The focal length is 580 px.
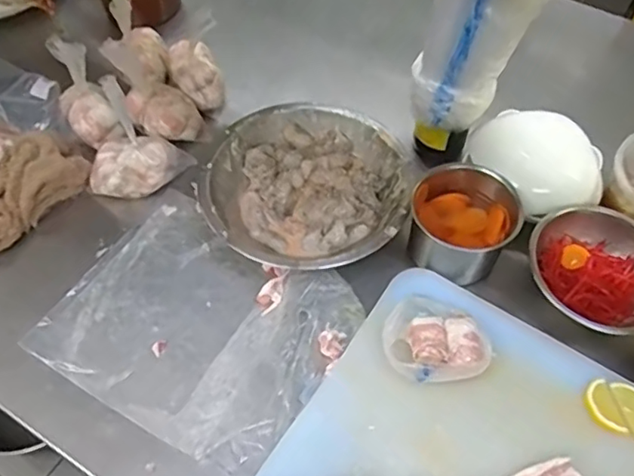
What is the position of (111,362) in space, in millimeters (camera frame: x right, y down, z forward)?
(-222, 134, 628)

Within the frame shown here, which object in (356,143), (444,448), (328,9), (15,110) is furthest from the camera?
(328,9)

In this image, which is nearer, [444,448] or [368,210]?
[444,448]

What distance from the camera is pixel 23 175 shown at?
2.329 feet

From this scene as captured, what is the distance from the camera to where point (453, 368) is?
574mm

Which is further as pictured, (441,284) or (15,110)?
(15,110)

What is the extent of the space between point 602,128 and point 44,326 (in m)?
1.02

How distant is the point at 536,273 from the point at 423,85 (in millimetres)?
256

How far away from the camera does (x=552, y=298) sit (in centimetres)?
65.4

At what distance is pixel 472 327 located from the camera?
596 mm

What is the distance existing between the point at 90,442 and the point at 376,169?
451 millimetres

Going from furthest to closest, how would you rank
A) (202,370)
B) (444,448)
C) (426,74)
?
(426,74) > (202,370) > (444,448)

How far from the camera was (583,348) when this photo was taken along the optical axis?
0.67m

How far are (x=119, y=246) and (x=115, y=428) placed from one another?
219 mm

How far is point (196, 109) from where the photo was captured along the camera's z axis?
32.11 inches

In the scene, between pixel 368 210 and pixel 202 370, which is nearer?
pixel 202 370

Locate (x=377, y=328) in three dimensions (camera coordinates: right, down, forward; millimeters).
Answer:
(62, 92, 597)

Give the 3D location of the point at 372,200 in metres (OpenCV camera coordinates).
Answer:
(0.068, -0.046, 0.719)

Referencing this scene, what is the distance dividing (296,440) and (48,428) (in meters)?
0.26

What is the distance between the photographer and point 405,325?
59.6 centimetres

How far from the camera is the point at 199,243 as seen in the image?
718mm

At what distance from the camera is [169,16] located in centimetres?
99.4

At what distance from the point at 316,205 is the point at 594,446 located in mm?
399
